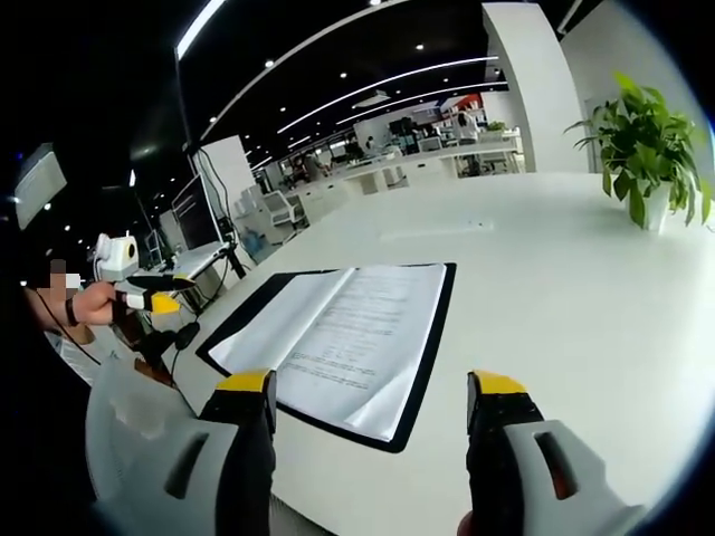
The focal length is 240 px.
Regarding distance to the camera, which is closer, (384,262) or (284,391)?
(284,391)

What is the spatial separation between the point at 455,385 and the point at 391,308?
0.153m

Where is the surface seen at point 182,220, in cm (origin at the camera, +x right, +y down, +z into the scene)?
(-70.3, -20.2, 68.4)

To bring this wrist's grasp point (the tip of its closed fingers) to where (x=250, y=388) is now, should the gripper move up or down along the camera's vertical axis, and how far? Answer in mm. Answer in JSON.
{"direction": "up", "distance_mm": 20}

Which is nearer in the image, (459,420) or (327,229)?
(459,420)

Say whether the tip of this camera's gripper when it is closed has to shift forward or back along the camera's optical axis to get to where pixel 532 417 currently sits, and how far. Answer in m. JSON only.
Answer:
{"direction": "back", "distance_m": 0.079}

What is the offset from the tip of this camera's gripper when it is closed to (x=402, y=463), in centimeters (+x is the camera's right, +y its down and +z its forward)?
(2.7, 10.3, 2.7)

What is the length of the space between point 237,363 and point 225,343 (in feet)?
0.297

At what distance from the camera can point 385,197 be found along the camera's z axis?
1024 mm

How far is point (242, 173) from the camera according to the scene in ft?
13.139

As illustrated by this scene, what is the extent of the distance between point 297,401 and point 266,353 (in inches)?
4.95

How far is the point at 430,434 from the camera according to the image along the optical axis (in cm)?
17.0

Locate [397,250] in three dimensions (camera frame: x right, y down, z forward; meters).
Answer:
(0.067, -0.050, 0.514)

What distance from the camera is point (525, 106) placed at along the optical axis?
157.1 cm

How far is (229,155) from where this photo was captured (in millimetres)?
3745

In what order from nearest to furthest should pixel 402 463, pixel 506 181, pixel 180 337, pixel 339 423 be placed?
1. pixel 402 463
2. pixel 339 423
3. pixel 180 337
4. pixel 506 181

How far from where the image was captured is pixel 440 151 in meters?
2.617

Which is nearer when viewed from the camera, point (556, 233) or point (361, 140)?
point (556, 233)

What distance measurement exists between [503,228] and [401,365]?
391 millimetres

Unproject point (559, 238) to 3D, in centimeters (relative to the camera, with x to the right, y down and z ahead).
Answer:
(37.7, -6.8, 34.5)

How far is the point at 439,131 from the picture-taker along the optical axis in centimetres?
408.4

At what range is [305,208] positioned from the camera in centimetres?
308.5

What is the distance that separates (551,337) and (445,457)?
173mm

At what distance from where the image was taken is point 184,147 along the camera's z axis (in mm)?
380

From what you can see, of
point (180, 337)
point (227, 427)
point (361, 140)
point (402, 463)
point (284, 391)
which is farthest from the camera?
point (361, 140)

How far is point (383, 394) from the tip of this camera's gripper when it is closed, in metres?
0.107

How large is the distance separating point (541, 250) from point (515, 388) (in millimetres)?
385
